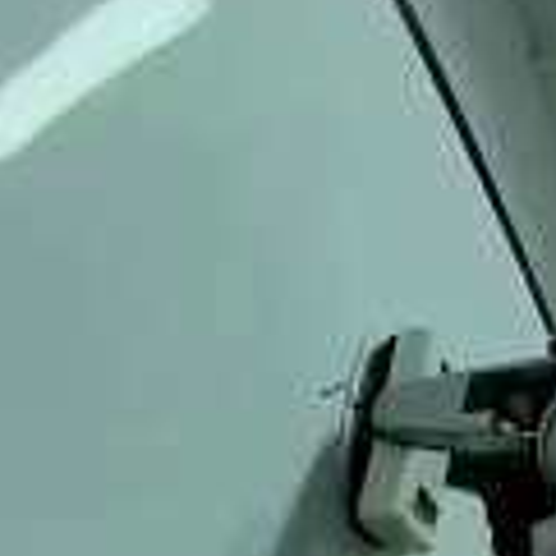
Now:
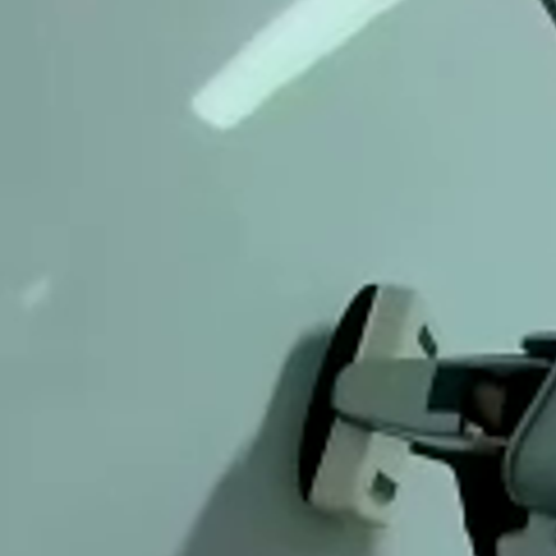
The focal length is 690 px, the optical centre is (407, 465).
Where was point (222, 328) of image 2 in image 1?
[10, 443]
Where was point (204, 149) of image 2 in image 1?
out of view
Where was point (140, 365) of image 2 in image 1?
out of view
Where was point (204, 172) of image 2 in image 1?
out of view
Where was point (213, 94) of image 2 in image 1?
out of view
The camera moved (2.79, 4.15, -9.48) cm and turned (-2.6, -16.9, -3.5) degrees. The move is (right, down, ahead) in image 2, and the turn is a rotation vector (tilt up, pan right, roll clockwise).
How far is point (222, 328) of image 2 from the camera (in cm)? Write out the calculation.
In image 1: (10, 443)
Lens distortion: too large to triangulate
Depth by eye ≈ 30.4 cm
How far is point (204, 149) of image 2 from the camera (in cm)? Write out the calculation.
In image 1: out of view, so can't triangulate
Depth by eye ≈ 29.2 cm
